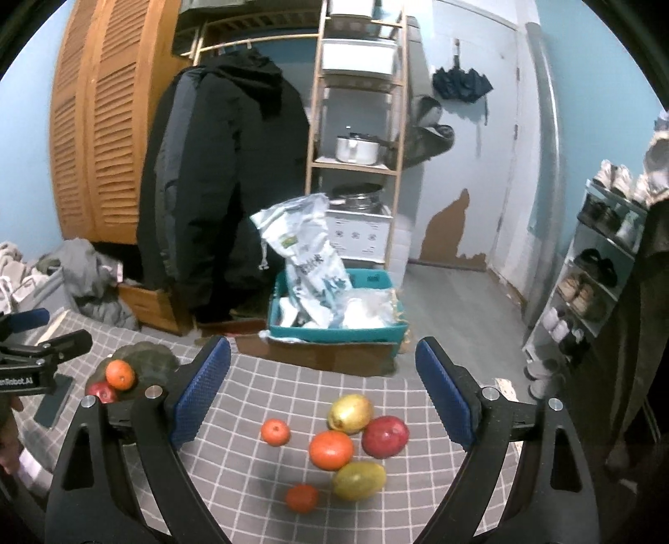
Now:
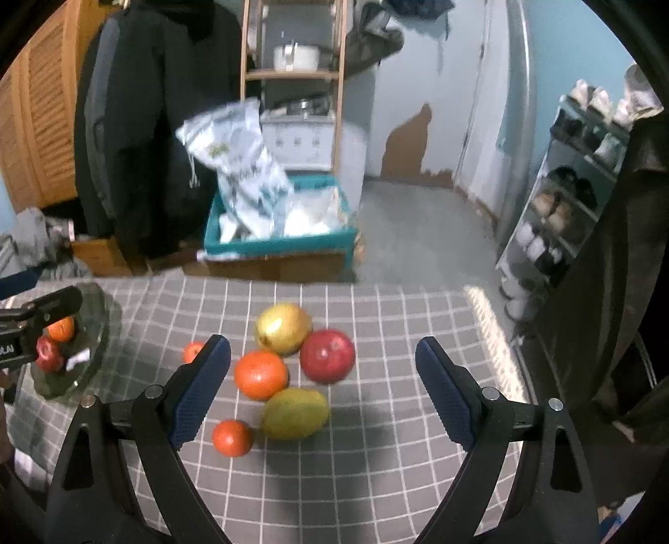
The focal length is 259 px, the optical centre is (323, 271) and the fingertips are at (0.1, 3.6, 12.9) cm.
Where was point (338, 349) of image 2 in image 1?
[397, 432]
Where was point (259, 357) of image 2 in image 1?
[333, 436]
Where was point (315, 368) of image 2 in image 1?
[379, 446]
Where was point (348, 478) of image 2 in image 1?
[395, 530]
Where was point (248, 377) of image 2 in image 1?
[323, 452]
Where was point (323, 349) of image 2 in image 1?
[386, 432]
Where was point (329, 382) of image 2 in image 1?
[384, 456]
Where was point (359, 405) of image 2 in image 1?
[407, 474]
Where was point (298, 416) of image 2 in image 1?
[365, 482]
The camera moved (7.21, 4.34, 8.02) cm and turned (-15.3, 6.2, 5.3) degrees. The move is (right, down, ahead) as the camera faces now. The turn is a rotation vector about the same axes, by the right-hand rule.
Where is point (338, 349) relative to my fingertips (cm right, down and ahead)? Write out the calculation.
Same point in image 1: (397, 432)
Lens distortion: too large to triangulate
Estimated depth ≈ 29.7 cm
Right of the camera ≈ 1.8 cm
Down from the camera ≈ 9.3 cm
Offset = (right, down, depth) - fingertips = (1.8, 9.3, 29.7) - (0.1, 3.6, 12.9) = (1.7, 5.7, 16.8) cm
Between the fingers? no
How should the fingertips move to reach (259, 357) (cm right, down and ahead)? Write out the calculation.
Same point in image 1: (333, 436)
Lens distortion: too large to triangulate
Estimated depth ≈ 29.1 cm
Right of the camera ≈ -7.7 cm
Down from the camera ≈ 10.4 cm
Offset = (right, down, depth) - fingertips = (-7.7, 10.4, 29.1) - (0.1, 3.6, 12.9) = (-7.8, 6.8, 16.2) cm
Between the fingers? no
